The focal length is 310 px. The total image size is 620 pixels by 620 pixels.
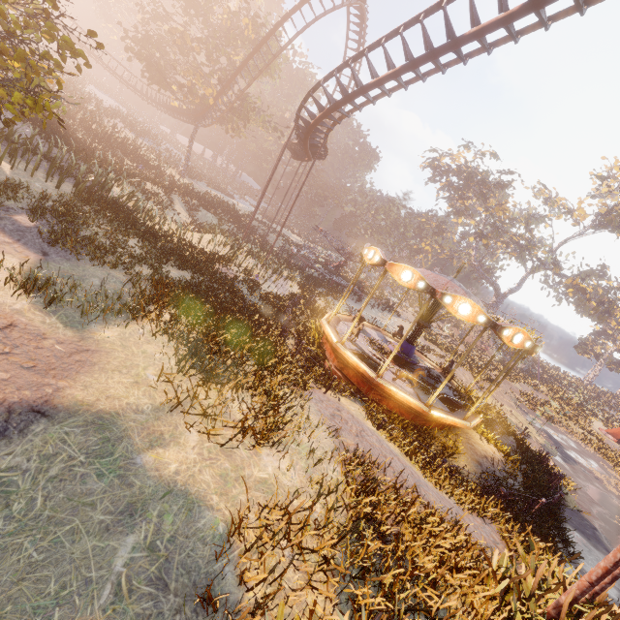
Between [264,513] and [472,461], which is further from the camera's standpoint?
[472,461]

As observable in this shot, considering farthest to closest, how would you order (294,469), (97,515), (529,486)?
(529,486) → (294,469) → (97,515)

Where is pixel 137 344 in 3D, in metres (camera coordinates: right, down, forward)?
(-3.48, 0.69, 6.23)

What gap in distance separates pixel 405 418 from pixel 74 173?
17750 mm

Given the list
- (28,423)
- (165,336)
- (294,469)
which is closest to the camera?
(28,423)

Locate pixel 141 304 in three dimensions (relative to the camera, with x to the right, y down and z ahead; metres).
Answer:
(-3.79, -0.12, 7.00)

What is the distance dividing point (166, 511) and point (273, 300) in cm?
1397

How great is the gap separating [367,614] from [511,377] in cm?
3289

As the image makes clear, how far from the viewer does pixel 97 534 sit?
3.25 meters

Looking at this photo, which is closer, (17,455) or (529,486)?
(17,455)

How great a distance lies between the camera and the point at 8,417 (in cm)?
383

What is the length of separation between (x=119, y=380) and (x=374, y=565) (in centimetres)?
482

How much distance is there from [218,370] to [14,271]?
426 centimetres

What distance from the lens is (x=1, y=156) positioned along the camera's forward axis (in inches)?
395

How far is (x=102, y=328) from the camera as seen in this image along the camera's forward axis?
6.12 metres

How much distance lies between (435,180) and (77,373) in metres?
58.1

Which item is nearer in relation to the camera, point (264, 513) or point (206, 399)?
point (264, 513)

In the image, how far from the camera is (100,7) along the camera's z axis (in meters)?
49.2

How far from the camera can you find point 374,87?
1423 centimetres

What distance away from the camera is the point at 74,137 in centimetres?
1942

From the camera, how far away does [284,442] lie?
590 cm

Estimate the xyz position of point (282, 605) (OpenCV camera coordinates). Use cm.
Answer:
(-26, 282, 296)

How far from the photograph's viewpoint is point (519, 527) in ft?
28.9
